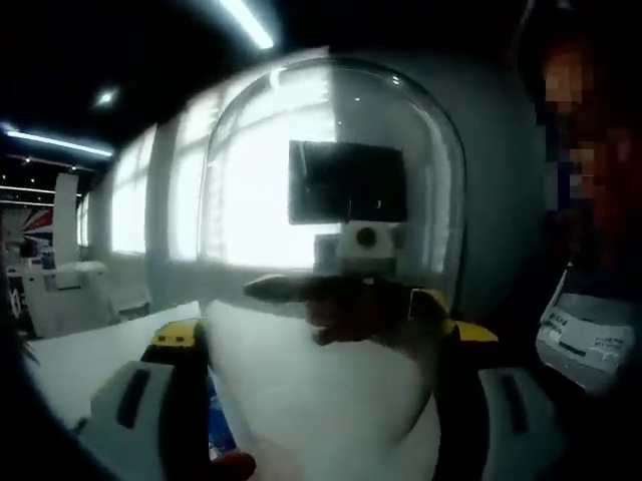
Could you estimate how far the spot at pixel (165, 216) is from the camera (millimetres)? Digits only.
1751

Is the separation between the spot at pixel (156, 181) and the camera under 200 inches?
Yes

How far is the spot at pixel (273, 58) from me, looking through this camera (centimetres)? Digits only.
145.0

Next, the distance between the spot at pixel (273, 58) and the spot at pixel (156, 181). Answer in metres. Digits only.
1.843

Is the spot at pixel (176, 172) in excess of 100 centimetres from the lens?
Yes

